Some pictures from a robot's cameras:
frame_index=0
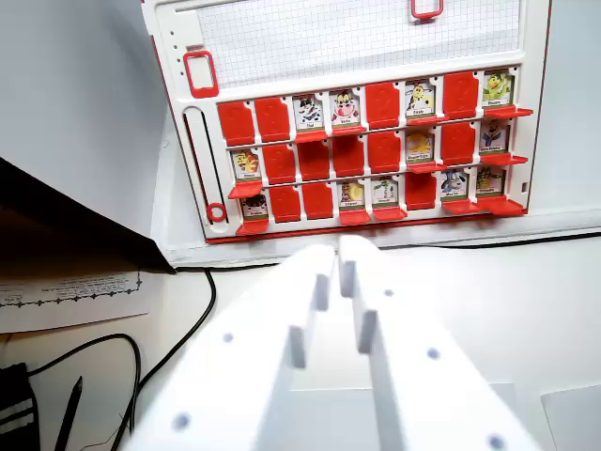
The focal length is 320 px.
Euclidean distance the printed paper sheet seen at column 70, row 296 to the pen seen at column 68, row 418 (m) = 0.110
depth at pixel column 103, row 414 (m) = 0.277
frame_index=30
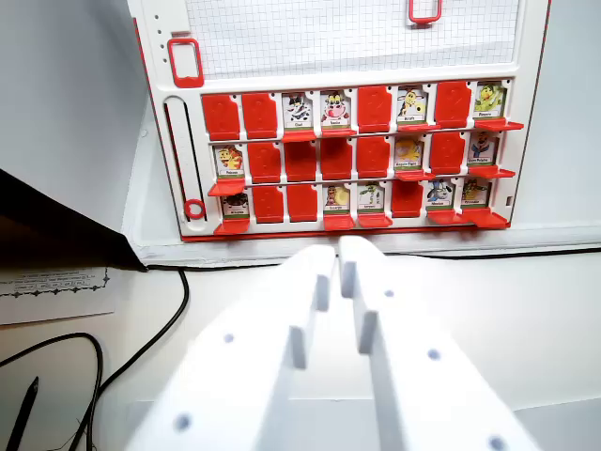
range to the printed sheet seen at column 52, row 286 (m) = 0.304
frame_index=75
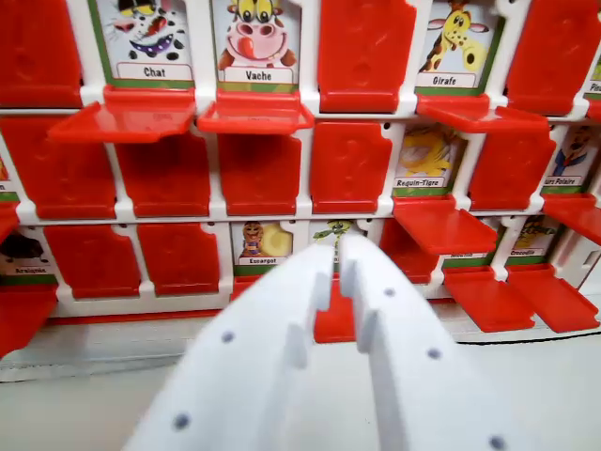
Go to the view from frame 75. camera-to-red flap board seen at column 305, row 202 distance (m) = 0.122
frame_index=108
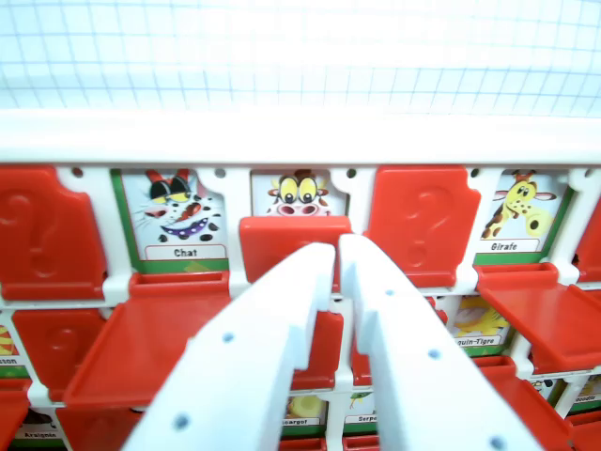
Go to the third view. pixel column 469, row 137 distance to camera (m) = 0.119
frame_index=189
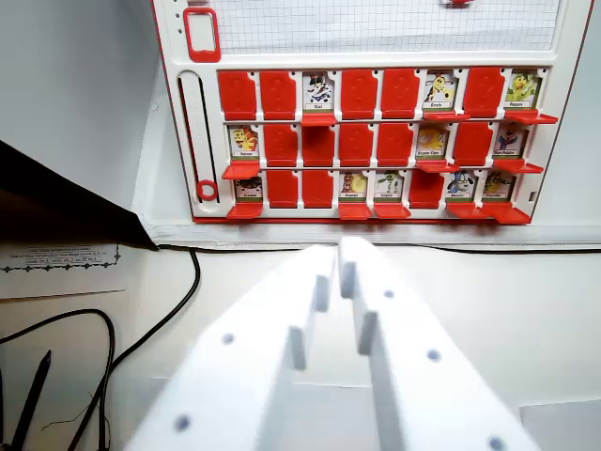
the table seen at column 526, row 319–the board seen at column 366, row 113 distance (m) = 0.227
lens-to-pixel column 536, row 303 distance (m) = 0.291
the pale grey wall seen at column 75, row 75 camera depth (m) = 0.235
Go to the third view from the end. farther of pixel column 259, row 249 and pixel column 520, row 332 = pixel column 520, row 332
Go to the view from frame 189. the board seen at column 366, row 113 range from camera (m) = 0.259
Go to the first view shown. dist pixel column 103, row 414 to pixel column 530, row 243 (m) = 0.415
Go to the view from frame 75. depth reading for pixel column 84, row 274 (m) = 0.127
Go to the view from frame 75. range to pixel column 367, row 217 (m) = 0.128
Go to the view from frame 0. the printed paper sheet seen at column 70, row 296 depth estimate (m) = 0.326
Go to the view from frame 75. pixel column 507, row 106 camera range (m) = 0.109
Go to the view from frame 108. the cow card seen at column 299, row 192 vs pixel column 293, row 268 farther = cow card seen at column 299, row 192
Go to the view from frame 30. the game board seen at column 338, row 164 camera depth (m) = 0.283
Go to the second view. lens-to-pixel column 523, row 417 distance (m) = 0.254
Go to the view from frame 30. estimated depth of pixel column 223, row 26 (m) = 0.247
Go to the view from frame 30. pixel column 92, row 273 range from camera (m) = 0.310
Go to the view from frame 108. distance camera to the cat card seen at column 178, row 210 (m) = 0.085
